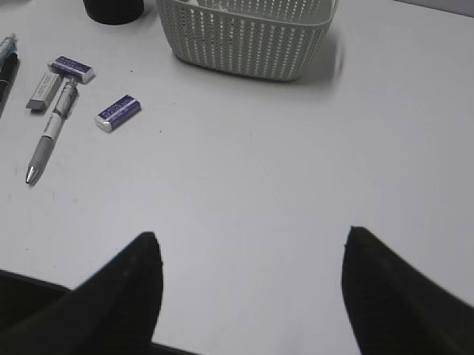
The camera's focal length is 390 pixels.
What's the sideways correction so the jaws line up with the silver pen located at [51, 139], in centimeters?

left 20.3 cm

Tell me if the tool tip is pointed at the basket located at [250, 36] with no more than 2 cm of miss. (yes/no)

no

